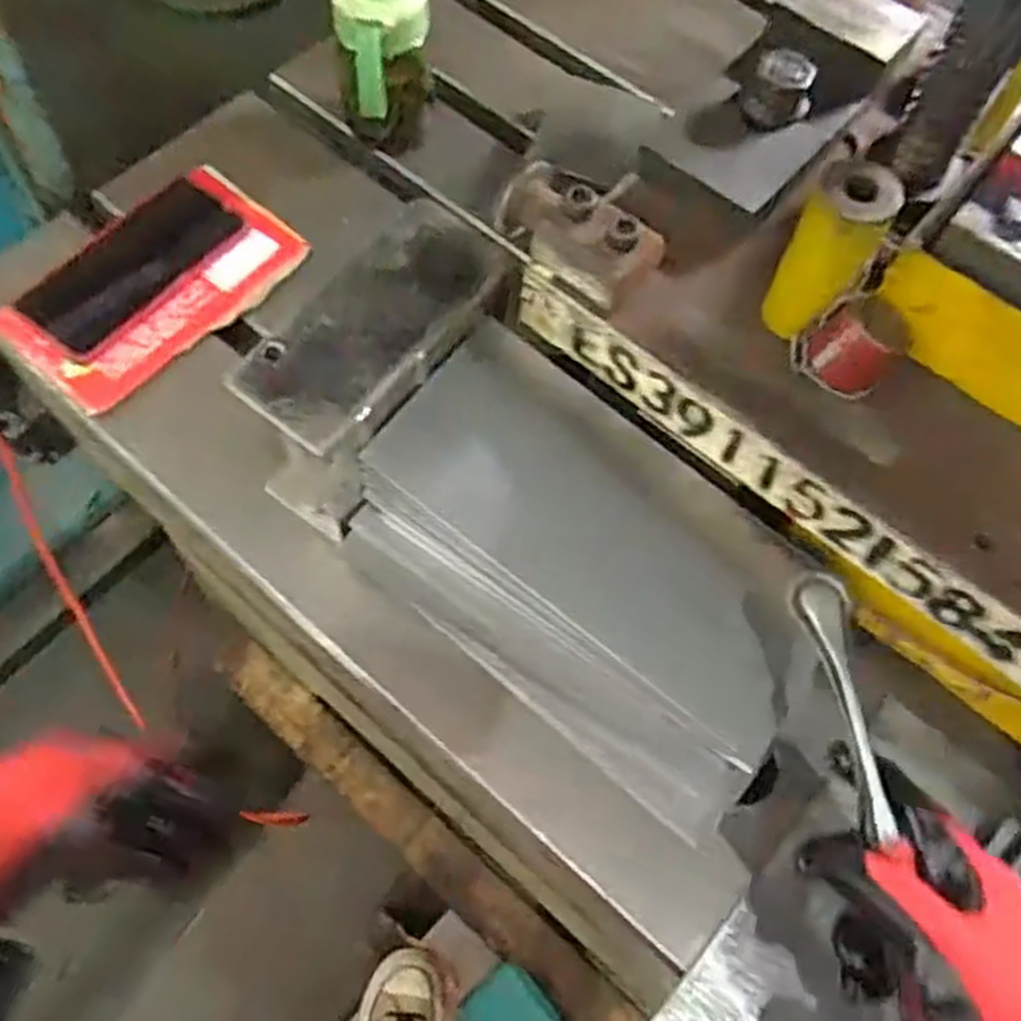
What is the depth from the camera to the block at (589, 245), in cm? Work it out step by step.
Opposite edges: (528, 162), (652, 271)
True size across the line of sight ≈ 9.0 cm
Size in pixels = √((652 - 528)² + (271 - 162)²) = 165 px
Focal length ≈ 920 px
Depth = focal length × true size / size in pixels = 920 × 9.0 / 165 = 50.2 cm
